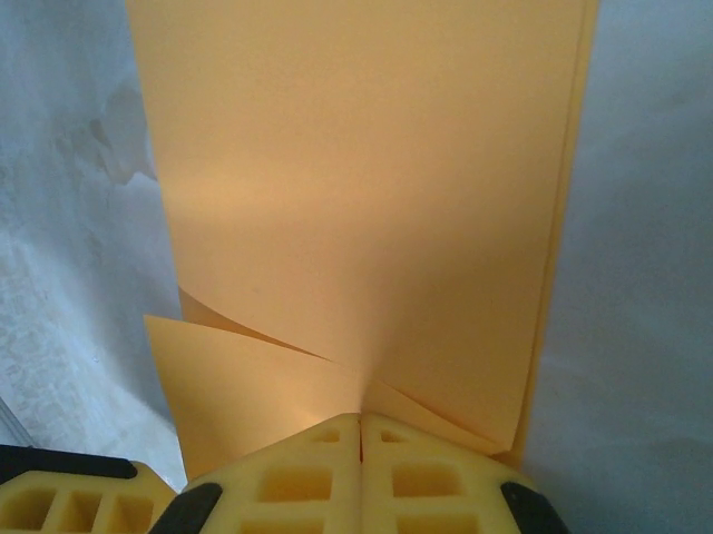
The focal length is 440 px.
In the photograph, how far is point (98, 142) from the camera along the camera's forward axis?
14.0cm

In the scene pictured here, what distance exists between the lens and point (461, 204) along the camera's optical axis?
6.5 centimetres

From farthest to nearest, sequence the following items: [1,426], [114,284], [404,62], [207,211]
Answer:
[1,426], [114,284], [207,211], [404,62]

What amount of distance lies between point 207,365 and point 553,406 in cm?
10.1

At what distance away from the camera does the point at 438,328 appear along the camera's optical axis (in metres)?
0.074

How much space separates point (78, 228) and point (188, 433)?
93 millimetres

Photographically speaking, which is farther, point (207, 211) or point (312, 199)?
point (207, 211)

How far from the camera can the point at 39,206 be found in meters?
0.199

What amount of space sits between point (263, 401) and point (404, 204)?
7.3 centimetres

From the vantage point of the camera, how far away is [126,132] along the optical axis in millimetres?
126

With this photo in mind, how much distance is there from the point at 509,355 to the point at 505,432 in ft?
0.047

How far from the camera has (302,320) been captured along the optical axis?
0.320 ft

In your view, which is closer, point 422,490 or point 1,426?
point 422,490

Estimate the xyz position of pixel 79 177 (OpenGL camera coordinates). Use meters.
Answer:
(-0.101, 0.034, -0.158)

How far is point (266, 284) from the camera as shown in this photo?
0.335 ft

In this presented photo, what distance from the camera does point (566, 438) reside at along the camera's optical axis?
0.214 ft

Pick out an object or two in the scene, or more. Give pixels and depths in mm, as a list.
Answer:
- sheet [368, 189]: 75 mm

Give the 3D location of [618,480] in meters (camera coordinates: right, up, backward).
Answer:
(0.037, -0.030, -0.062)
